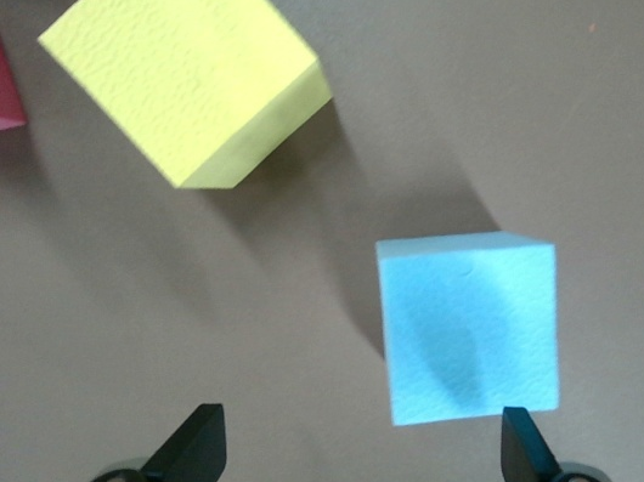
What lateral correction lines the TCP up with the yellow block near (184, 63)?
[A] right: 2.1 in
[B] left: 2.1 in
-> B
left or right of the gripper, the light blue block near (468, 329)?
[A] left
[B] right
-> B
